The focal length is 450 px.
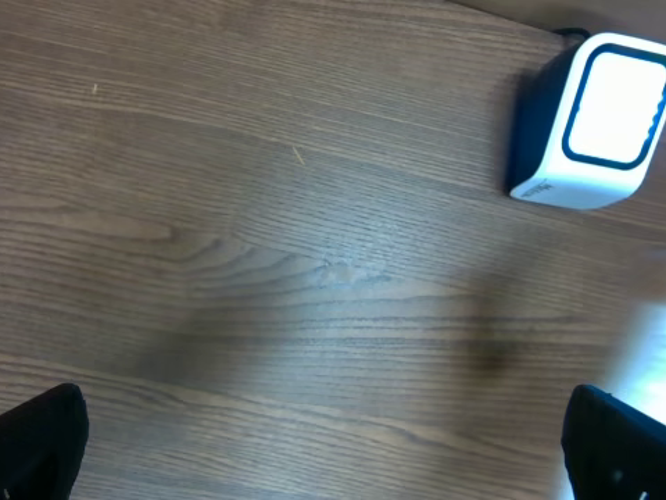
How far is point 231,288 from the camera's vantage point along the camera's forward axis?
369 mm

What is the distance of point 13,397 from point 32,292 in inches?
3.25

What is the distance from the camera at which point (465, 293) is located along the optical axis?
402 mm

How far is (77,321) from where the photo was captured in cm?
34.8

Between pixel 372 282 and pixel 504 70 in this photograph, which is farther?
pixel 504 70

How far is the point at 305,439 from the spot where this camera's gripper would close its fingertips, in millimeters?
304

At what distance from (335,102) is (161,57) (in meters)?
0.149

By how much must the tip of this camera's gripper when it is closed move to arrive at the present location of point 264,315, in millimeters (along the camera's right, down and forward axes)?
(-53, 21, 277)

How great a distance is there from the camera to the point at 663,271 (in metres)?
0.436

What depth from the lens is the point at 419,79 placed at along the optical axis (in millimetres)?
405

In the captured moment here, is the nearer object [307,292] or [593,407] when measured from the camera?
[593,407]

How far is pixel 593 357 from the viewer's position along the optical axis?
0.419m

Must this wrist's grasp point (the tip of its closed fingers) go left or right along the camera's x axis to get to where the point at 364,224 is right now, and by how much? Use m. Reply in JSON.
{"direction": "right", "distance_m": 0.031}

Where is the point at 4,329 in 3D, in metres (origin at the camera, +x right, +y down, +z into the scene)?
(-0.255, 0.062, 0.339)

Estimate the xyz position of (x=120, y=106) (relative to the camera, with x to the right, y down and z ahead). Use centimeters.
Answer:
(-17.4, -11.8, 36.1)

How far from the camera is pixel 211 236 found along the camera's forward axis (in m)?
0.368

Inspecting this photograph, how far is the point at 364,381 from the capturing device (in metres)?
0.383

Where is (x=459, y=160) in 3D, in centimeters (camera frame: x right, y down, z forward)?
(11.3, -8.0, 40.7)

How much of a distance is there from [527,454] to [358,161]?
30.0 centimetres

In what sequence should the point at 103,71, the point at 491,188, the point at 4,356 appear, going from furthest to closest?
the point at 491,188
the point at 103,71
the point at 4,356

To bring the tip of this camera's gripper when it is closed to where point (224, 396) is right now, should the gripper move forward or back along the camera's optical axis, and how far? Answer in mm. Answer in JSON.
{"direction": "forward", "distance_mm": 268}

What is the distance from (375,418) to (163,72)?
0.340 m

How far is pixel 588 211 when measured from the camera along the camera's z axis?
0.426 metres

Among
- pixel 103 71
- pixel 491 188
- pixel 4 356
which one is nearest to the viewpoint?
pixel 4 356

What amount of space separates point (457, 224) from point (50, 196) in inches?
13.38

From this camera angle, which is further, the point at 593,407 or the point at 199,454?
the point at 199,454

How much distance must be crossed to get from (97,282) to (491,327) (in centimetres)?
33.5
